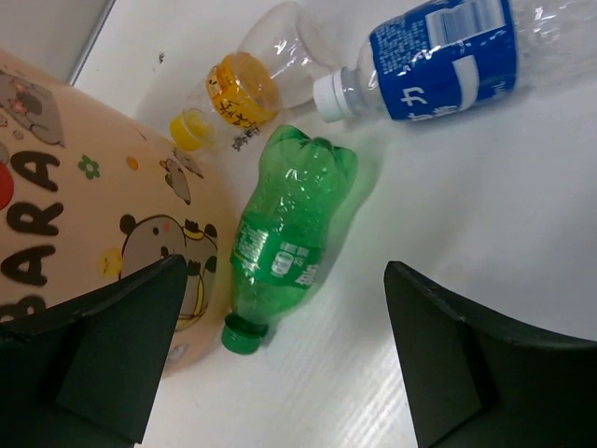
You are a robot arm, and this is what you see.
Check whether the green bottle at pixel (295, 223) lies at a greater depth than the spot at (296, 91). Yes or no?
No.
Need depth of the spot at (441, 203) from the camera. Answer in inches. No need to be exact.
9 in.
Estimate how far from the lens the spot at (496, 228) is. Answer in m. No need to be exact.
0.21 m.
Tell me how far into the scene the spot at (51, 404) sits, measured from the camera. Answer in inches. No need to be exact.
3 in.
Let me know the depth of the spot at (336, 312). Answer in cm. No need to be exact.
25 cm.
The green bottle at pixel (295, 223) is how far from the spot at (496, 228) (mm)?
119 mm.
